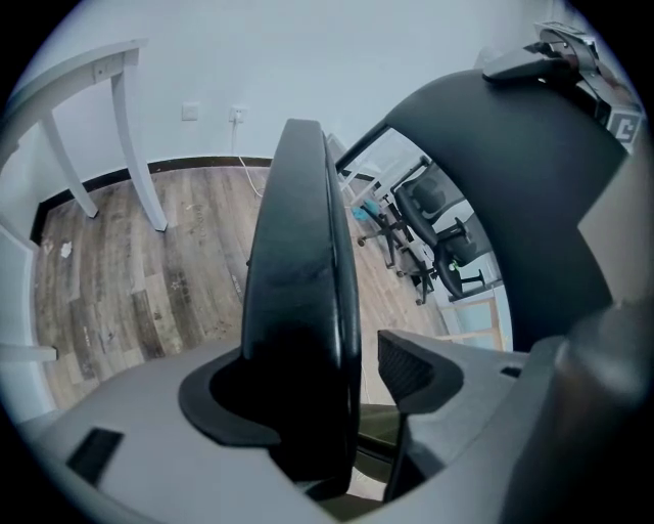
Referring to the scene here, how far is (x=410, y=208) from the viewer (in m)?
0.971

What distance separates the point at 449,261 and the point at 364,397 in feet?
4.456

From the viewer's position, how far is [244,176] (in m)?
0.920

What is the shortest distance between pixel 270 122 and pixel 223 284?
0.975 metres

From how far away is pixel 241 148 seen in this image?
0.810 meters

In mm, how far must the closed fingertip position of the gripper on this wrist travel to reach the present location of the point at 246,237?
822

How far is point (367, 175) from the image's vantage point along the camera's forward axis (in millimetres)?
1830

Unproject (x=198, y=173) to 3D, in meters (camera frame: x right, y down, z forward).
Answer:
(-0.796, -0.539, 0.733)

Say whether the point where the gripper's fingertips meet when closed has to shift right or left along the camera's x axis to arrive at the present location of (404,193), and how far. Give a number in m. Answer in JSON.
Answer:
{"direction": "right", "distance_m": 0.557}

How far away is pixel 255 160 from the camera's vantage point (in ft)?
3.090

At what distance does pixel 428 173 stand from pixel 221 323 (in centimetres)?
188.6

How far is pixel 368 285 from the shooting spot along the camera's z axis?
1173 mm

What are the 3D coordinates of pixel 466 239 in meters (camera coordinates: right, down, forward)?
(1.105, -0.149, 0.953)

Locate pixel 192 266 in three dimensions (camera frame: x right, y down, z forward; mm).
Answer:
(-607, 35, 577)

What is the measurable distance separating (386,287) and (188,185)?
1627 millimetres

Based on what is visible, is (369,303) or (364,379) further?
(369,303)

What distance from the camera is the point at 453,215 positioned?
137.7 centimetres

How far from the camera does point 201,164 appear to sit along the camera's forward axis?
0.730 meters

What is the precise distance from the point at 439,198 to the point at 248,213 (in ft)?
5.300

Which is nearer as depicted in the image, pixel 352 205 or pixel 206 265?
pixel 206 265

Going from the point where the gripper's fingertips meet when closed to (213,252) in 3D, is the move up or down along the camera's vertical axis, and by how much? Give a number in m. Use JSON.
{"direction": "up", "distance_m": 0.086}

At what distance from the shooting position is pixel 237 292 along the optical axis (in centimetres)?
66.1

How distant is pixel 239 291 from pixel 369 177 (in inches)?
78.95

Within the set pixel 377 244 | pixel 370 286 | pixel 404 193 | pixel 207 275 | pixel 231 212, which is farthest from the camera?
pixel 377 244

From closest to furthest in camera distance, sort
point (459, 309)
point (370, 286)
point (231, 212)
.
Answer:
point (231, 212)
point (370, 286)
point (459, 309)

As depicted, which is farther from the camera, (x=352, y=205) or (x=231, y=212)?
(x=352, y=205)

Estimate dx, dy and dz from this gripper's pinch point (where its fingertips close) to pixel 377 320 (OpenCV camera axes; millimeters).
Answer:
(386, 413, 970)
